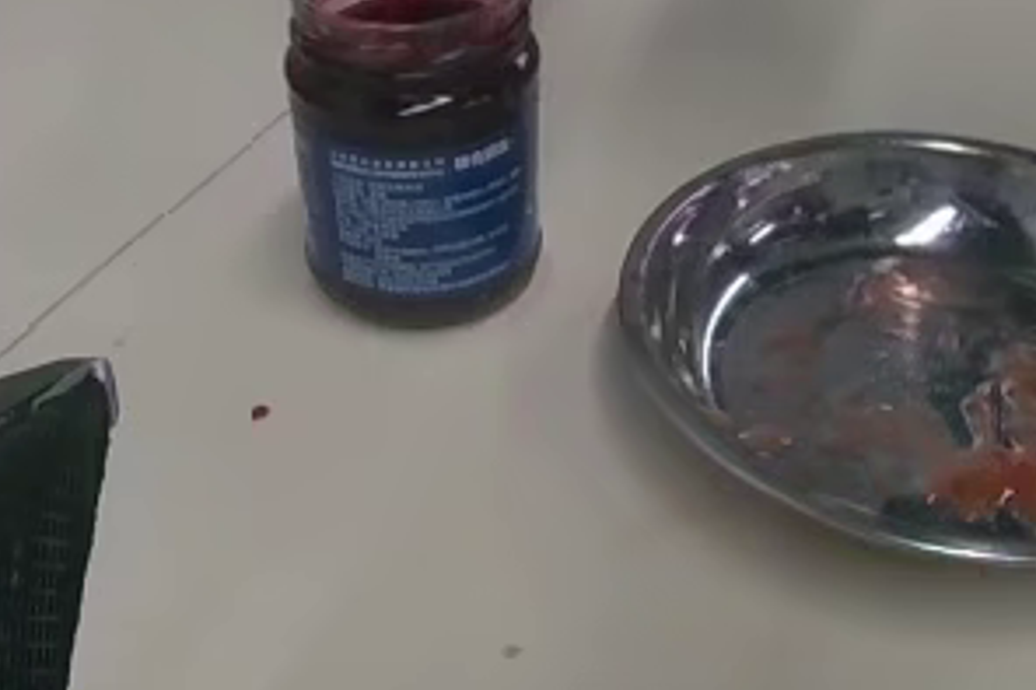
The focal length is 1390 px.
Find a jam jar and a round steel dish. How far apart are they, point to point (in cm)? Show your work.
Jam jar: at (411, 33), depth ≈ 28.4 cm
Round steel dish: at (852, 313), depth ≈ 31.8 cm
Offset across the image ≈ 11.6 cm
Depth offset = 31.8 − 28.4 = 3.4 cm
Straight-line distance = √(offset across the image² + depth offset²) = √(11.6² + 3.4²) = 12.1 cm
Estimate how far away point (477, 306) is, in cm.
32.1
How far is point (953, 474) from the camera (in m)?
0.276
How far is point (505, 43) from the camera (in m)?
0.295
